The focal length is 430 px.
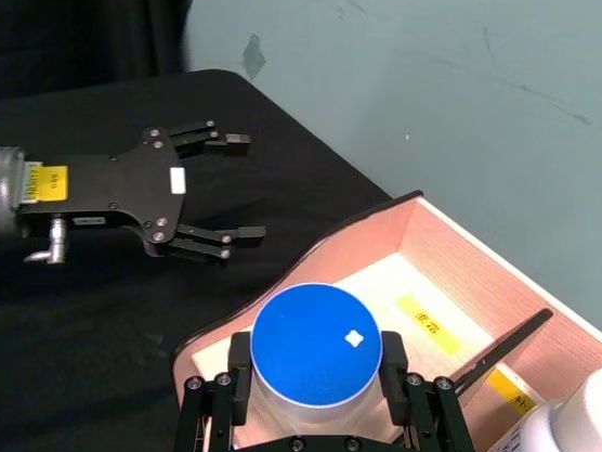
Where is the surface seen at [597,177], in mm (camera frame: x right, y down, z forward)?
(234, -39, 336)

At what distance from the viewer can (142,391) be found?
313mm

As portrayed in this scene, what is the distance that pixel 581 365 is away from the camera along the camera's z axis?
238 millimetres

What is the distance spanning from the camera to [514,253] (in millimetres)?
419

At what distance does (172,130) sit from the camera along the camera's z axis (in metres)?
0.30

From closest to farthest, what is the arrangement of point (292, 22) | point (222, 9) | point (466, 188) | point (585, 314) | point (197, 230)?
point (197, 230) < point (585, 314) < point (466, 188) < point (292, 22) < point (222, 9)

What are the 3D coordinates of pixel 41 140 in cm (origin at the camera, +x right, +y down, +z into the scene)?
(-33.2, -11.0, 53.5)

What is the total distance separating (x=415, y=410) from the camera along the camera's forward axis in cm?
13.1

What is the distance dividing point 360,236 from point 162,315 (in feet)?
0.62

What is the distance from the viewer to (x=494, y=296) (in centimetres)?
27.0

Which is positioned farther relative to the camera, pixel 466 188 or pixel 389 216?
pixel 466 188

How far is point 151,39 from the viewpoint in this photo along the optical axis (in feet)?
2.67

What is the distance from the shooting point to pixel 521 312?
258 millimetres

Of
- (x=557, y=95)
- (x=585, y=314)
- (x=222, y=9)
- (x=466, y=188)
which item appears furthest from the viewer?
(x=222, y=9)

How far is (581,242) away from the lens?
1.192 ft

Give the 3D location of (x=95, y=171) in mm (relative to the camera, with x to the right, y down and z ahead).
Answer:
(-131, -35, 269)

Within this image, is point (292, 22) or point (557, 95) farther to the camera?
point (292, 22)

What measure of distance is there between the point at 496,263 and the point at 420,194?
7.0 centimetres

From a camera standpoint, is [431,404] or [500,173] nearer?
[431,404]

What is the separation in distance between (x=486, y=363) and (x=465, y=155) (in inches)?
10.58

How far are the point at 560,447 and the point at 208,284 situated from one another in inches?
11.87

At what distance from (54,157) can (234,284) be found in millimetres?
189

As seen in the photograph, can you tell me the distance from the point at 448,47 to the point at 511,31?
6.3 cm
